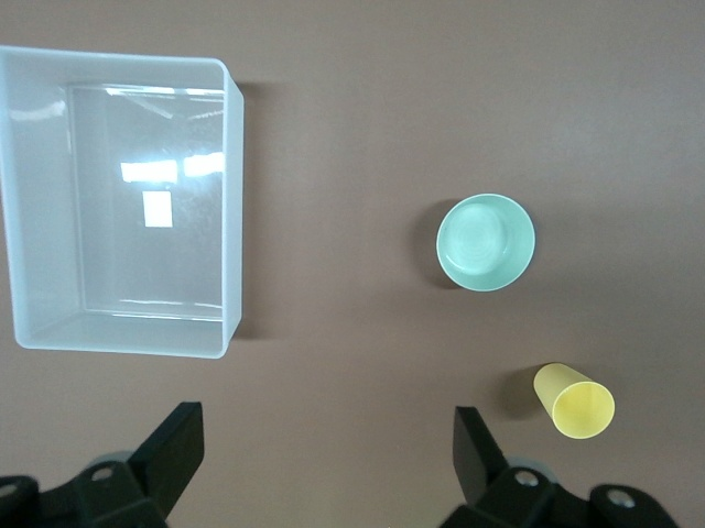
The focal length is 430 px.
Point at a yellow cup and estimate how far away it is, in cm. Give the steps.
Pixel: (578, 406)
Endpoints: (556, 427), (585, 376)
Apparent size = √((585 - 556)² + (427 - 376)²) = 59 px
True size ≈ 7.3 cm
Distance from the camera = focal length · true size / apparent size = 430 · 7.3 / 59 = 53.2 cm
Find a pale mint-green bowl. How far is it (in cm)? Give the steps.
Pixel: (486, 242)
Endpoints: (450, 278), (521, 207)
Apparent size = √((521 - 450)² + (278 - 207)²) = 100 px
True size ≈ 12.3 cm
Distance from the camera = focal length · true size / apparent size = 430 · 12.3 / 100 = 52.9 cm
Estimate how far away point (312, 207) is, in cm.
55.5
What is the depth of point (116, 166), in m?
0.545
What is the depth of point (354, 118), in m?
0.535
